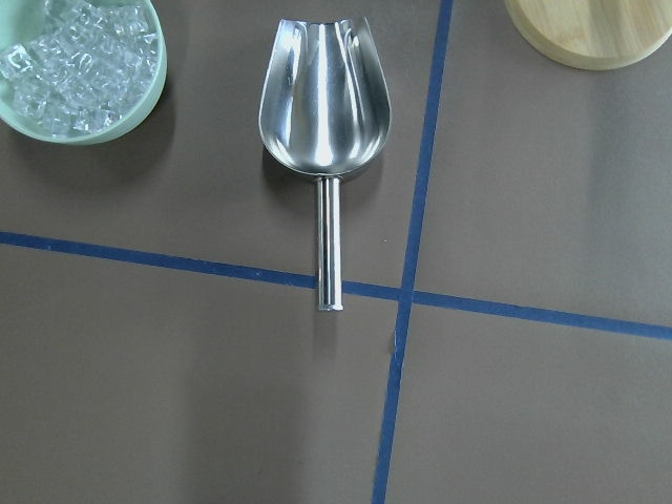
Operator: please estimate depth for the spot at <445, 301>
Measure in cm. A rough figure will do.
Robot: The camera is 38 centimetres from the spot at <445, 301>.
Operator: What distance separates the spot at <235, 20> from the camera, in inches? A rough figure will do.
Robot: Around 16 inches.
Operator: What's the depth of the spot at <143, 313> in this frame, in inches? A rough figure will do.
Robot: About 15 inches.
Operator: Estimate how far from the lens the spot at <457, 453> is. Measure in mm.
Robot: About 371 millimetres.
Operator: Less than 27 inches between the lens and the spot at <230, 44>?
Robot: Yes
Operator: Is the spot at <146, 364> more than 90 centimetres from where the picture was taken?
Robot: No
